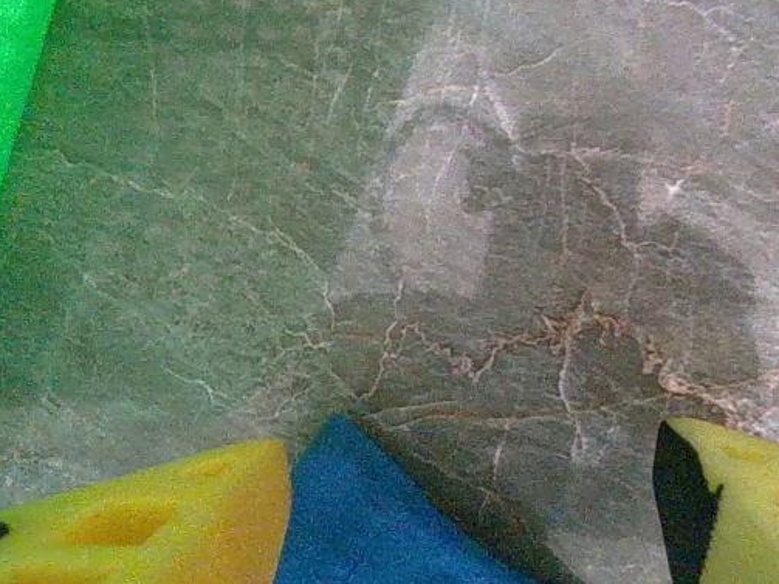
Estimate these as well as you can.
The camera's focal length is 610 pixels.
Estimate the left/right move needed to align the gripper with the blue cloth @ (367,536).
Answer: Left 0.016 m
